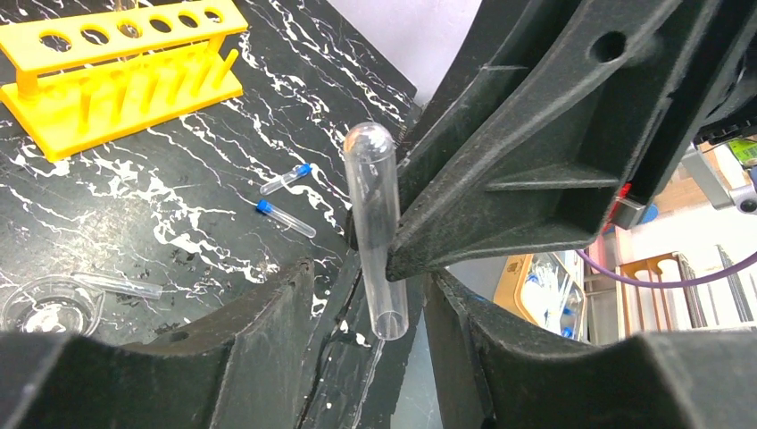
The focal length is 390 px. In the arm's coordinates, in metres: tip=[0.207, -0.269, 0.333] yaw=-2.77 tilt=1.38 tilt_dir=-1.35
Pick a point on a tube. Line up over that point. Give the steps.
Tube: pixel (375, 231)
Going straight down, the gripper lands at: (365, 264)
Offset right in the image ≈ -0.028 m (measured parallel to the ground, though from here the point appears right of the landing spot)
Offset up in the image ≈ -0.007 m (measured parallel to the ground, though from here the point appears above the landing spot)
Image right, in the arm's axes = (cos(yaw), sin(yaw)) = (cos(-2.77), sin(-2.77)) = (-0.932, -0.363)
Image up, in the arm's axes = (-sin(yaw), cos(yaw)) = (0.363, -0.932)
Move = offset right × image right + offset up × image up = -0.028 × (-0.932, -0.363) + (-0.007) × (0.363, -0.932) = (0.024, 0.017) m
New position = tip + move = (0.207, -0.269) + (0.024, 0.017) = (0.231, -0.252) m
Distance to move = √(0.024² + 0.017²) = 0.029 m
Lined up to begin with (within 0.02 m)? 0.029 ≥ 0.02, so no
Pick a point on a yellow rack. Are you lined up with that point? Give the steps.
Yellow rack: pixel (116, 71)
Going straight down, the gripper lands at: (365, 264)
Offset right in the image ≈ -0.118 m
Offset up in the image ≈ 0.270 m
Image right, in the arm's axes = (cos(yaw), sin(yaw)) = (cos(-2.77), sin(-2.77)) = (-0.932, -0.363)
Image up, in the arm's axes = (-sin(yaw), cos(yaw)) = (0.363, -0.932)
Move = offset right × image right + offset up × image up = -0.118 × (-0.932, -0.363) + 0.270 × (0.363, -0.932) = (0.208, -0.209) m
New position = tip + move = (0.207, -0.269) + (0.208, -0.209) = (0.415, -0.478) m
Distance to move = √(0.208² + (-0.209)²) = 0.295 m
Lined up (within 0.02 m)? 0.295 ≥ 0.02, so no
